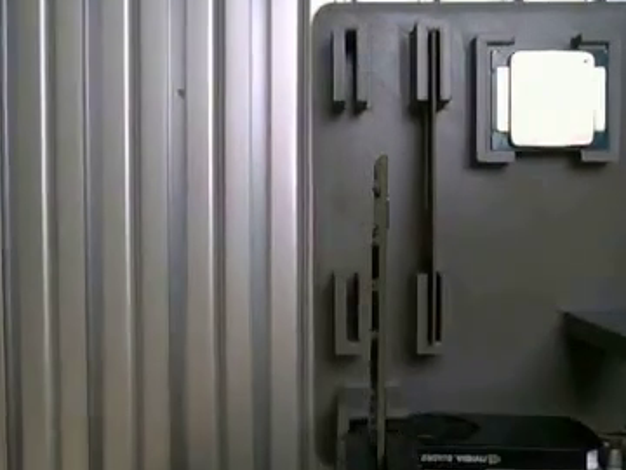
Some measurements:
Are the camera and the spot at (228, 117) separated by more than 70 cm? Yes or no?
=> no
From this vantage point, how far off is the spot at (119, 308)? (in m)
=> ~0.325 m
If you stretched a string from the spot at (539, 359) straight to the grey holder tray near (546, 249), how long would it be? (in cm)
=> ~5.1 cm
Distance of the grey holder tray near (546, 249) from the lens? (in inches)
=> ~12.5 in
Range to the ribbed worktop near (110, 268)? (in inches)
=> ~12.8 in
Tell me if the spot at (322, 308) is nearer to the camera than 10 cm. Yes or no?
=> no
